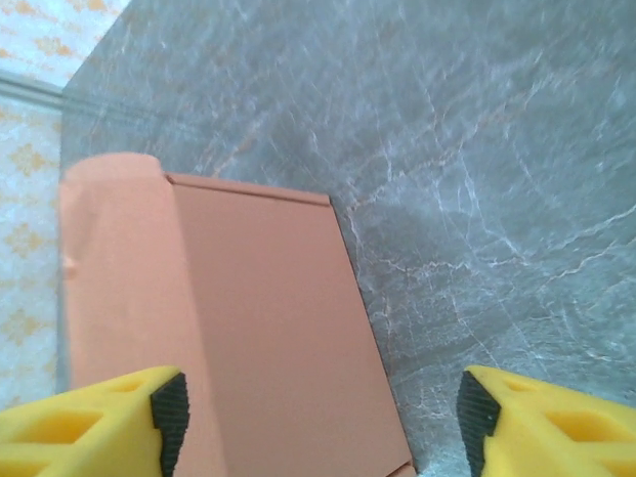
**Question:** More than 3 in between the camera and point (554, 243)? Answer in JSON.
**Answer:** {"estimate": true}

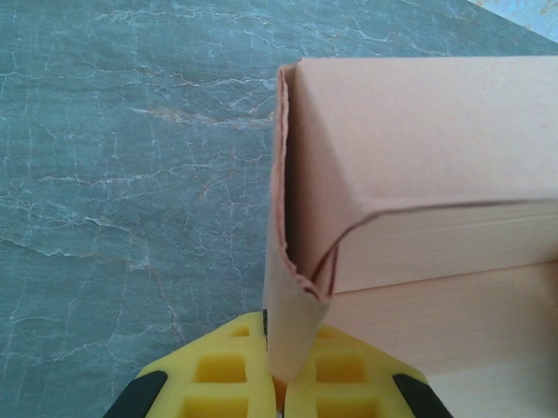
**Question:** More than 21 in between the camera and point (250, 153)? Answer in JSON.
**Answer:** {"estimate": false}

